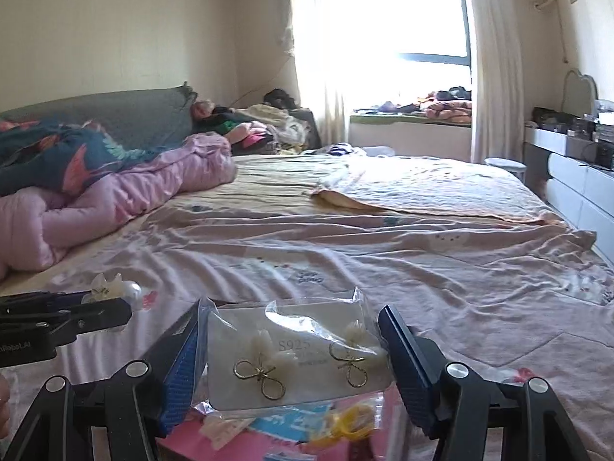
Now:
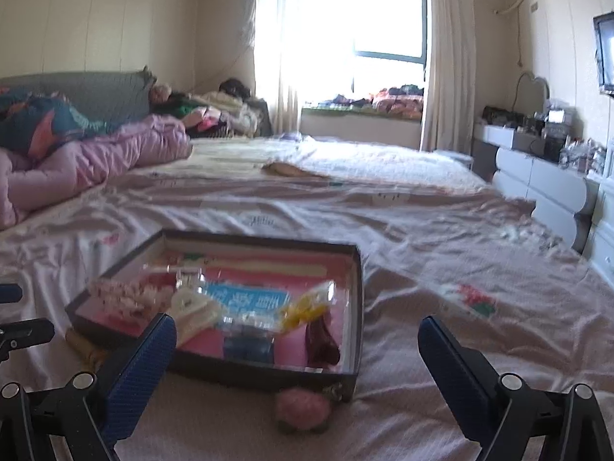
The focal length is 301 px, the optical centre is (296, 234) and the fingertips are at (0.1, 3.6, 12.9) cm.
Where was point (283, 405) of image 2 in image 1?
out of view
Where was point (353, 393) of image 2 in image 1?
out of view
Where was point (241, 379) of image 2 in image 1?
out of view
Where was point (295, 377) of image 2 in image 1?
out of view
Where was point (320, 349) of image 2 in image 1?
out of view
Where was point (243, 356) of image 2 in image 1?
out of view
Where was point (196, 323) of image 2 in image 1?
[235, 427]
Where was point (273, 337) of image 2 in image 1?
out of view
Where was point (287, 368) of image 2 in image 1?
out of view
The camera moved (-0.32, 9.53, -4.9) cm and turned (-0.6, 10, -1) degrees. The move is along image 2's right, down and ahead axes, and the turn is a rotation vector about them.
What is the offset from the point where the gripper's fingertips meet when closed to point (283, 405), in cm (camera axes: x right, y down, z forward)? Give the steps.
Match in image 1: out of view, so can't triangulate
Estimated depth ≈ 18.6 cm
Right of the camera ≈ -0.9 cm
Down from the camera ≈ 12.0 cm
Offset = (right, down, depth) - fingertips = (-0.9, 12.0, 18.6) - (0.1, 3.6, 12.9) = (-1.0, 8.4, 5.7) cm
Would closing now pinch that exact spot? no
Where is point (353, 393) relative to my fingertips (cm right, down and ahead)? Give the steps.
Match in image 1: out of view, so can't triangulate
Estimated depth ≈ 21.0 cm
Right of the camera ≈ 4.4 cm
Down from the camera ≈ 12.5 cm
Offset = (right, down, depth) - fingertips = (4.4, 12.5, 21.0) - (0.1, 3.6, 12.9) = (4.3, 8.9, 8.1) cm
Would closing now pinch that exact spot? no
